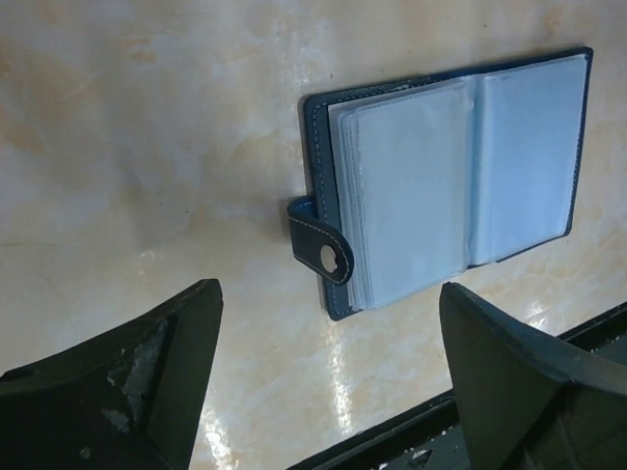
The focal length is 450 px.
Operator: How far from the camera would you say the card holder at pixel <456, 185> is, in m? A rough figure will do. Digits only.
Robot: 0.21
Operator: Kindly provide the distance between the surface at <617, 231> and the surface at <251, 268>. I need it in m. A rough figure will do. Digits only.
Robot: 0.26
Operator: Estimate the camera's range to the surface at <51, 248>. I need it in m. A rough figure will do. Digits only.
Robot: 0.15
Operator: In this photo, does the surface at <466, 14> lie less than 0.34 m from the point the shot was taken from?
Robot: yes
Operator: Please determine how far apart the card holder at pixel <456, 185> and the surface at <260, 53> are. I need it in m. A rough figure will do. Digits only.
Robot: 0.11
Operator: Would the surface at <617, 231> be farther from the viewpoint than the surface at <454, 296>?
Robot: yes
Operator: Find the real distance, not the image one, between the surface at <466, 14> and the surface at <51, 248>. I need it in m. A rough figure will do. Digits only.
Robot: 0.18
